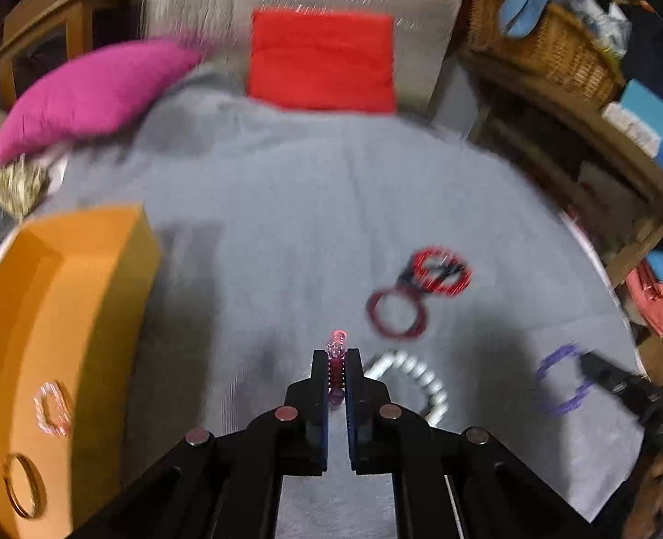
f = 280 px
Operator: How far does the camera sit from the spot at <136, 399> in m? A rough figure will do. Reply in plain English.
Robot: About 0.16 meters from the camera.
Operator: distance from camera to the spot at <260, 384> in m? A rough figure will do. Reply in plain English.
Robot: It's about 0.19 meters away.
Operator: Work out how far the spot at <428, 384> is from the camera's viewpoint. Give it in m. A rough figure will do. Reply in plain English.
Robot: 0.20 meters, roughly.
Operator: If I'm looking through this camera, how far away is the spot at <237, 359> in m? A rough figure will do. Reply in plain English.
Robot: Close to 0.19 meters.
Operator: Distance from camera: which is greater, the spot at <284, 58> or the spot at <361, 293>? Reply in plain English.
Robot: My answer is the spot at <284, 58>.
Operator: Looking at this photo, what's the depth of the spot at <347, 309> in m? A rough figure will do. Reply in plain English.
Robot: Roughly 0.23 meters.
